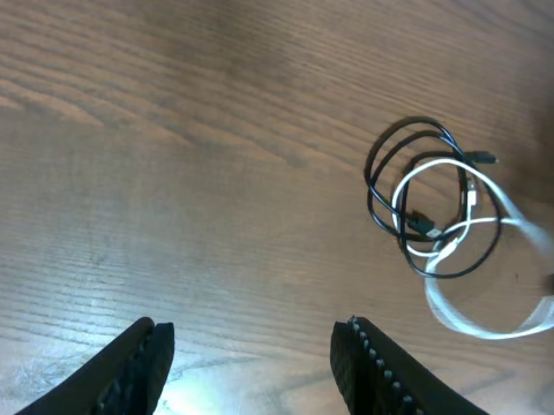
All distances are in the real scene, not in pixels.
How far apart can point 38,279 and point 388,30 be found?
1.301 feet

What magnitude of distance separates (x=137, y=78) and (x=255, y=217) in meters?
0.16

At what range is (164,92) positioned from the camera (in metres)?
0.32

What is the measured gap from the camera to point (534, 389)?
45.6 cm

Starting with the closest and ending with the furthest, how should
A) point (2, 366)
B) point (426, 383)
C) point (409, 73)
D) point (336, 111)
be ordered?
1. point (426, 383)
2. point (2, 366)
3. point (336, 111)
4. point (409, 73)

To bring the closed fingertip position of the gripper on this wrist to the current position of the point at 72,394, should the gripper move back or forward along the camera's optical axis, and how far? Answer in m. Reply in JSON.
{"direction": "back", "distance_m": 0.038}

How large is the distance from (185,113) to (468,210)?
314mm

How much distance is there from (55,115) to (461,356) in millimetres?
467

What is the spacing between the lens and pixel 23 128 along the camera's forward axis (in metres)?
0.28

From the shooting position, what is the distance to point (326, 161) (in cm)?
36.4

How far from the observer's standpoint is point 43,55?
0.29 metres

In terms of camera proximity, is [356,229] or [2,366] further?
[356,229]

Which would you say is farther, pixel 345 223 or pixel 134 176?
pixel 345 223

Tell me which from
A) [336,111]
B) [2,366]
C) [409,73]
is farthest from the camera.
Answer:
[409,73]

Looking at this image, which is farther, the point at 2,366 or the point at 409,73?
the point at 409,73

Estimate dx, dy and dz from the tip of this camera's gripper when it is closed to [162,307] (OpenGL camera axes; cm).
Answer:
(-9.3, -5.3, -22.4)

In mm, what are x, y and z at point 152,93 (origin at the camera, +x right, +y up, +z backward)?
(-106, 97, -313)

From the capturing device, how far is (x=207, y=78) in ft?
1.07

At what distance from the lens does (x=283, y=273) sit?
353 mm

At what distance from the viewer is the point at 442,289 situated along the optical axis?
1.347 feet

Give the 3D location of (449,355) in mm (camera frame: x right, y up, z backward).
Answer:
(187, -161, -416)

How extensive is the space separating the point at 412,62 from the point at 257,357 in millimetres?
333

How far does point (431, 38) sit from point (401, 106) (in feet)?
0.27

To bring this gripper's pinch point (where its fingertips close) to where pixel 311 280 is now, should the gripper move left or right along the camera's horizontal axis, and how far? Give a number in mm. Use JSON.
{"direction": "right", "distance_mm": 39}

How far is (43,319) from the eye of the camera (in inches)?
11.39

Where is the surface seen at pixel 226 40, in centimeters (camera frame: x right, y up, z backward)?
(-4.5, 14.9, -33.2)

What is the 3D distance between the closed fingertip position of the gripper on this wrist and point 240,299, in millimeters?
252
